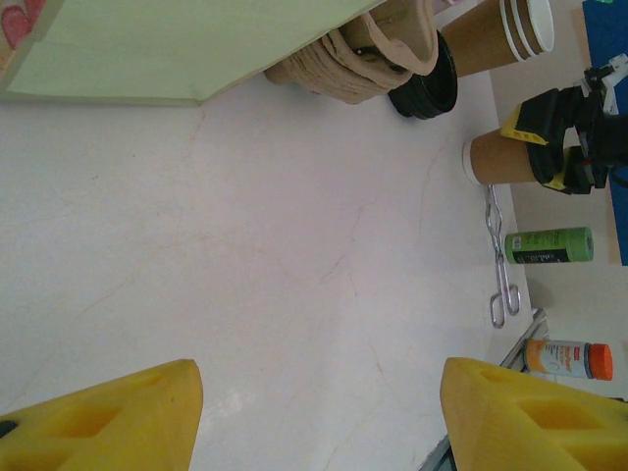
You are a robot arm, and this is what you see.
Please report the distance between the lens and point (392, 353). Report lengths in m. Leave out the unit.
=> 0.367
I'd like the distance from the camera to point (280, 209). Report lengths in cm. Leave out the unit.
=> 28.6
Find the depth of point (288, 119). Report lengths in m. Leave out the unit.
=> 0.302
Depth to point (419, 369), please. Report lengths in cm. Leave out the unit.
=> 39.6
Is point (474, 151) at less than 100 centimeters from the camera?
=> yes
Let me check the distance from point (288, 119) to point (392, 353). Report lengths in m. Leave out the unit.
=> 0.234
